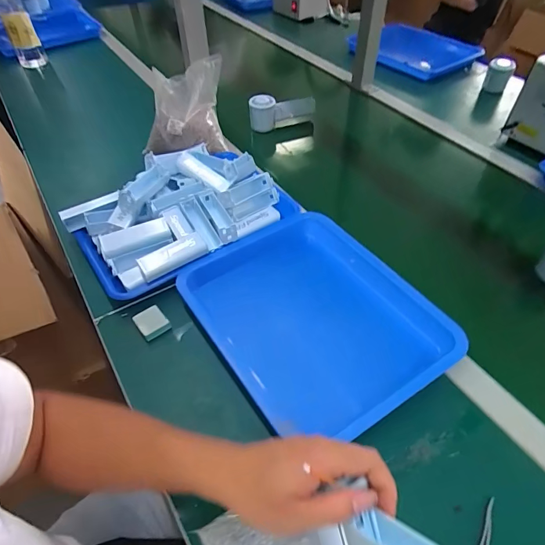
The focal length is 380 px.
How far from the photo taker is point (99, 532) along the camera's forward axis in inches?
19.81

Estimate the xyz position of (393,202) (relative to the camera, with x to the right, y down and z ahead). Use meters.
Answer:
(0.377, -0.206, 1.225)

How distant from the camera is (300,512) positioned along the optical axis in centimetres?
25.7

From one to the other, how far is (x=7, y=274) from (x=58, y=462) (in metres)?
0.322

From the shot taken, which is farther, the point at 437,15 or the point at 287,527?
the point at 437,15

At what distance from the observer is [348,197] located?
1.225 metres

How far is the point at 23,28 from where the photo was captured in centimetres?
135.2

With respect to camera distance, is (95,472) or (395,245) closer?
(95,472)

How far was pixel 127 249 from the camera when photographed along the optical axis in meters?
0.602

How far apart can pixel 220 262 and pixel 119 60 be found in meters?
1.194

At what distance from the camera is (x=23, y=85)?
1527 mm

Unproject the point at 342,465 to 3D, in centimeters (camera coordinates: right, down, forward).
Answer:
(5.3, 14.7, 27.1)

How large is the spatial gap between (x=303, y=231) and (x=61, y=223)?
40.9cm

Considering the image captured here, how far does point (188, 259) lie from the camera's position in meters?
0.583

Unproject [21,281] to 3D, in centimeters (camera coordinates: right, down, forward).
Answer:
(-36.5, 1.8, 56.0)

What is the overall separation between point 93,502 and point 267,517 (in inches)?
15.80

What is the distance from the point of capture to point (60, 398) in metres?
0.370

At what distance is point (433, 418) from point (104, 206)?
1.966 feet

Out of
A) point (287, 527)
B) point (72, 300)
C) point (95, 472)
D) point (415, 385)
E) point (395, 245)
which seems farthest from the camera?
point (395, 245)

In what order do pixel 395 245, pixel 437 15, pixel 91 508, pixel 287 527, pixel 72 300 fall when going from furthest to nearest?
1. pixel 437 15
2. pixel 395 245
3. pixel 72 300
4. pixel 91 508
5. pixel 287 527

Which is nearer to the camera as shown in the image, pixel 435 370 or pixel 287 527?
pixel 287 527

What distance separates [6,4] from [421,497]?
2094 millimetres

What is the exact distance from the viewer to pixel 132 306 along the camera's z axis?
56.9 centimetres
